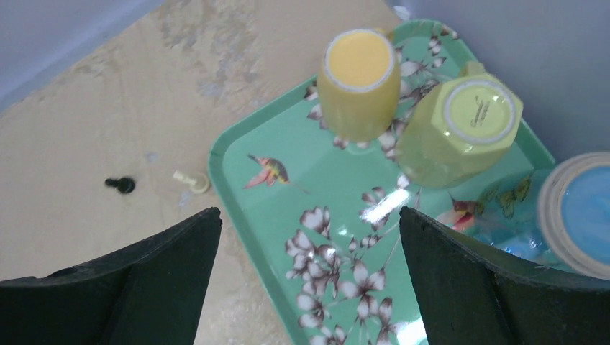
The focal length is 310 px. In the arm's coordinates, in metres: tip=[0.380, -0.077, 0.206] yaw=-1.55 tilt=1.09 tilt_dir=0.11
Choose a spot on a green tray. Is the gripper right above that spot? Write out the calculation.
Green tray: pixel (326, 258)
Spot straight below the gripper: (339, 248)
Gap right in the picture ≈ -0.013 m
Gap up in the picture ≈ -0.010 m
Picture right, in the arm's axes = (cos(yaw), sin(yaw)) = (cos(-1.55), sin(-1.55)) = (0.021, -1.000)
Picture up, in the arm's axes = (-sin(yaw), cos(yaw)) = (1.000, 0.021)
Move = gap right · picture right + gap up · picture up = -0.013 · (0.021, -1.000) + (-0.010) · (1.000, 0.021) = (-0.010, 0.013) m
New position = tip + move = (0.380, -0.077) + (-0.010, 0.013) = (0.370, -0.064) m
Length of the move = √((-0.010)² + 0.013²) = 0.016 m
Lined up (within 0.02 m)? 0.016 < 0.02, so yes
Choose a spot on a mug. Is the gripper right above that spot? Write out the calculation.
Mug: pixel (359, 75)
Spot straight below the gripper: (339, 248)
Gap right in the picture ≈ 0.029 m
Gap up in the picture ≈ 0.126 m
Picture right, in the arm's axes = (cos(yaw), sin(yaw)) = (cos(-1.55), sin(-1.55)) = (0.021, -1.000)
Picture up, in the arm's axes = (-sin(yaw), cos(yaw)) = (1.000, 0.021)
Move = gap right · picture right + gap up · picture up = 0.029 · (0.021, -1.000) + 0.126 · (1.000, 0.021) = (0.127, -0.026) m
New position = tip + move = (0.380, -0.077) + (0.127, -0.026) = (0.507, -0.103) m
Length of the move = √(0.127² + (-0.026)²) = 0.130 m
Lined up (within 0.02 m)? 0.130 ≥ 0.02, so no
